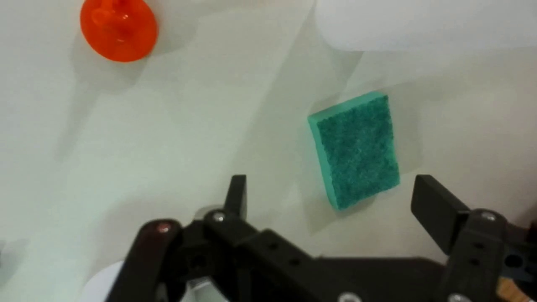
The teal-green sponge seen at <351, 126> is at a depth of 9.2 inches.
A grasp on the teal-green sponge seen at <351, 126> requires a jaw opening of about 2.4 inches.
